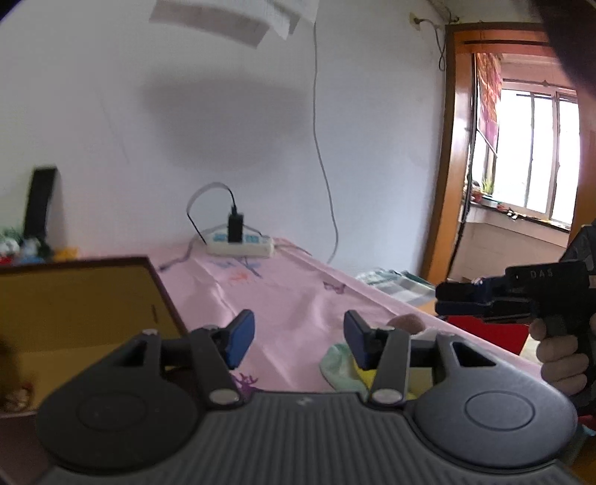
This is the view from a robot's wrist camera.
The camera sees the pink printed tablecloth at pixel (298, 298) at a depth of 47.9 cm.
Checking the white power strip at pixel (240, 246) against the dusty-pink plush toy at pixel (408, 322), the farther from the camera turns out to be the white power strip.
The picture puts the surface at (523, 124) at a depth of 179.2 cm.
The real-world distance between the dusty-pink plush toy at pixel (408, 322) and the white power strip at pixel (240, 246) is approximately 45.5 cm.
Relative to the camera, the surface at (375, 424) sits at a depth of 5.0 cm.
